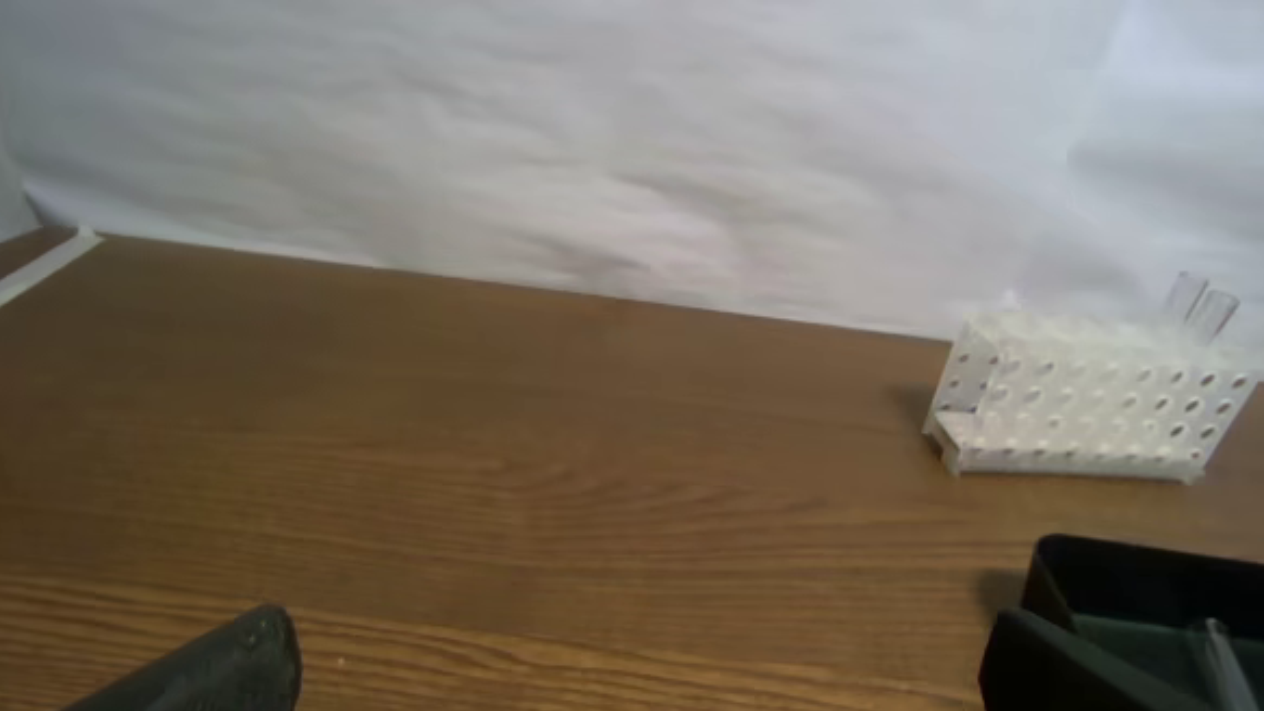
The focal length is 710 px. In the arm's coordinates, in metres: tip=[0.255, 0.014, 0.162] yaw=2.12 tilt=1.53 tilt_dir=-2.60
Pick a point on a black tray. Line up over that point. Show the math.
Black tray: pixel (1215, 573)
Where the gripper would land: below the image
Error right in the image ≈ 0.281 m
Error up in the image ≈ 0.200 m
Image right, in the arm's axes = (cos(yaw), sin(yaw)) = (cos(2.12), sin(2.12)) = (-0.522, 0.853)
Image up, in the arm's axes = (-sin(yaw), cos(yaw)) = (-0.853, -0.522)
Move = error right × image right + error up × image up = 0.281 × (-0.522, 0.853) + 0.200 × (-0.853, -0.522) = (-0.317, 0.135) m
Goal = tip + move = (0.255, 0.014) + (-0.317, 0.135) = (-0.062, 0.149) m
Length of the move = √((-0.317)² + 0.135²) = 0.345 m
Already lined up (within 0.02 m)? 0.345 ≥ 0.02, so no
